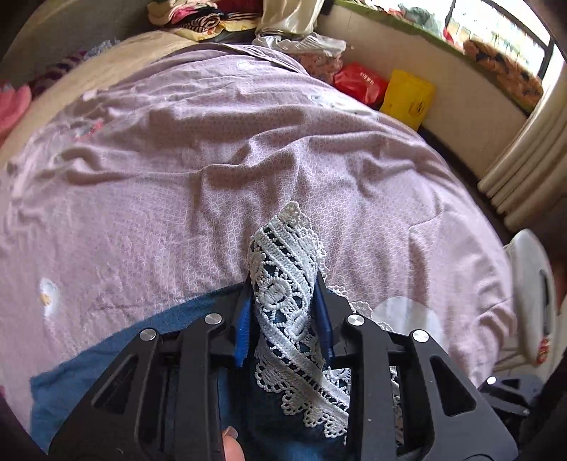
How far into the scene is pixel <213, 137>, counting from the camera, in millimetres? 175 millimetres
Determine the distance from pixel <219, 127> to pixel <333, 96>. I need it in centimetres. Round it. 16 centimetres
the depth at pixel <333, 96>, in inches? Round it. 9 inches
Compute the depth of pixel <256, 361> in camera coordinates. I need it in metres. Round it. 0.09 metres
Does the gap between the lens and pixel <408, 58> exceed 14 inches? yes
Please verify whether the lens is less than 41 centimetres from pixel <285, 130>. yes
